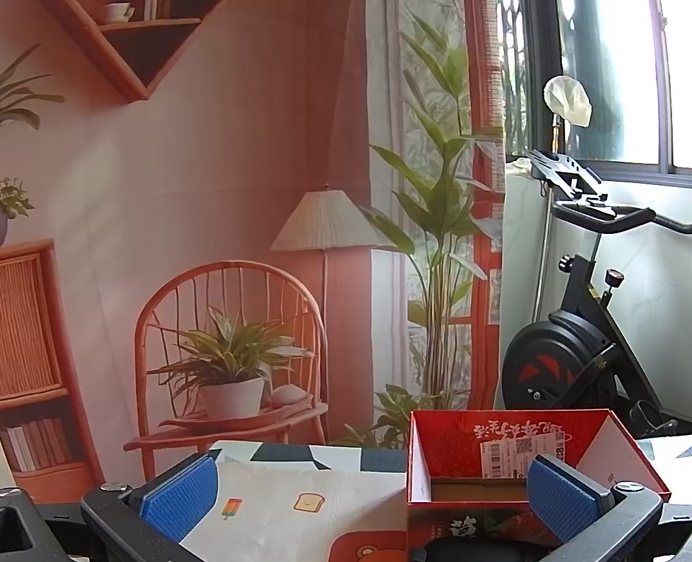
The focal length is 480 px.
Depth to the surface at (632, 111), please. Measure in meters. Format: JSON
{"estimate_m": 1.355}
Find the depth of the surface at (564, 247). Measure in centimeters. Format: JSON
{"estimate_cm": 146.9}
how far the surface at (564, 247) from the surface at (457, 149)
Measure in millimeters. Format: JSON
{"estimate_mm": 654}
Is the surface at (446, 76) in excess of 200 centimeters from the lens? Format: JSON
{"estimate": false}
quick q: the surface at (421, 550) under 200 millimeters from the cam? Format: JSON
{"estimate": false}
